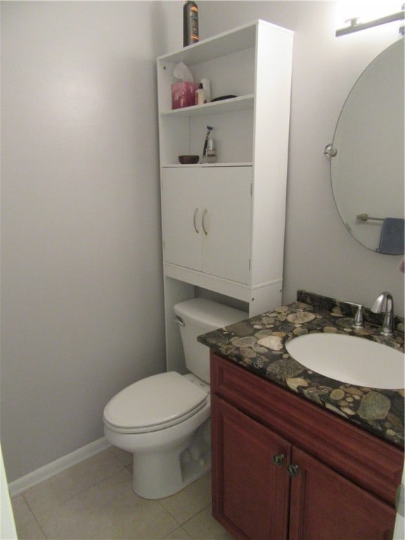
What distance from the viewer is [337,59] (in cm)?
137

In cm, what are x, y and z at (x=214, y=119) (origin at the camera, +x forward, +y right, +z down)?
(185, 6, -74)

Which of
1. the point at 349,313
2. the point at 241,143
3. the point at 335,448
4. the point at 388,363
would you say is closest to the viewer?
the point at 335,448

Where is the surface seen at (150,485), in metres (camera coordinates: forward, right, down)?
(1.72, -0.24, 0.99)

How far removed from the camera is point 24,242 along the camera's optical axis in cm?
160

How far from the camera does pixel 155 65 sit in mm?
1866

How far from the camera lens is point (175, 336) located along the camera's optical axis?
215 centimetres

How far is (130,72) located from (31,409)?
1.66m

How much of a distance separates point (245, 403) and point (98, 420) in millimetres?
1097

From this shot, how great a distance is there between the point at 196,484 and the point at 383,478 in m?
1.16

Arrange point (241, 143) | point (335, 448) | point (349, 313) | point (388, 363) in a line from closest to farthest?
point (335, 448)
point (388, 363)
point (349, 313)
point (241, 143)

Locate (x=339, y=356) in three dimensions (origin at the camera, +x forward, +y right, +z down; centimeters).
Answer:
(132, 49, 31)

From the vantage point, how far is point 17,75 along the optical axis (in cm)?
147

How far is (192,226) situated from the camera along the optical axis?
1.81 meters

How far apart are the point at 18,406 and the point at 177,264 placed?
0.99 meters

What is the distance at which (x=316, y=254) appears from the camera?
157cm

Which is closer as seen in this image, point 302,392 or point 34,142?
point 302,392

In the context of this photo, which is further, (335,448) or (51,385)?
(51,385)

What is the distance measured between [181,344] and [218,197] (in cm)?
95

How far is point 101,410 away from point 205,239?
3.57 ft

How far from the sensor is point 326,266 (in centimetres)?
154

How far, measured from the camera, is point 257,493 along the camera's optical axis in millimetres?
1268
